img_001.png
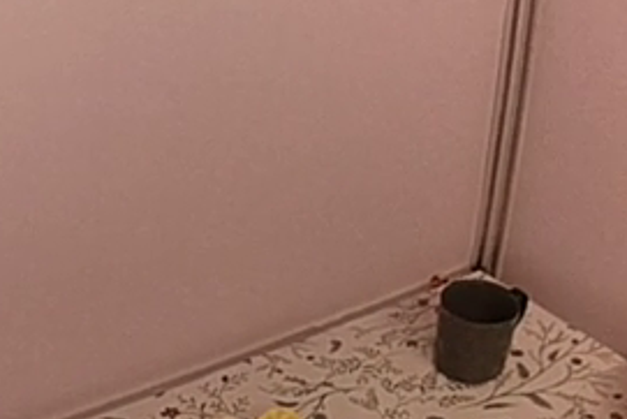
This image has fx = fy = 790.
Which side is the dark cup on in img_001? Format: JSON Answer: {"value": "right"}
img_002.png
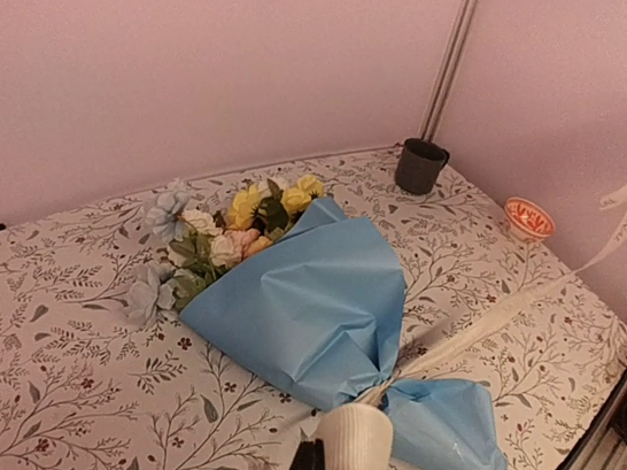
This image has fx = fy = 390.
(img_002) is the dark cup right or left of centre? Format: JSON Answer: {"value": "right"}
